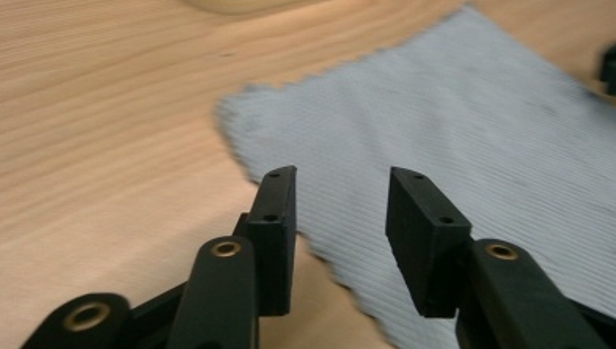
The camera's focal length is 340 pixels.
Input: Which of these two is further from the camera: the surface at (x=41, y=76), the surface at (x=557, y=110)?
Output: surface at (x=557, y=110)
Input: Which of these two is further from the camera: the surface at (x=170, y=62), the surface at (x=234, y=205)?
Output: surface at (x=170, y=62)
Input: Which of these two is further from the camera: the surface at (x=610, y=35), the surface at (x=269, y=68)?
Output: surface at (x=610, y=35)
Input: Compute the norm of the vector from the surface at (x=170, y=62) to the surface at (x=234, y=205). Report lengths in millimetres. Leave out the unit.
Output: 88
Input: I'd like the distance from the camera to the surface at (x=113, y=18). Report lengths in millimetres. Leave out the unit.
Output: 180
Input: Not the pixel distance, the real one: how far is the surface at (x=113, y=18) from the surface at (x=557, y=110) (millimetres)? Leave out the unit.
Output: 270
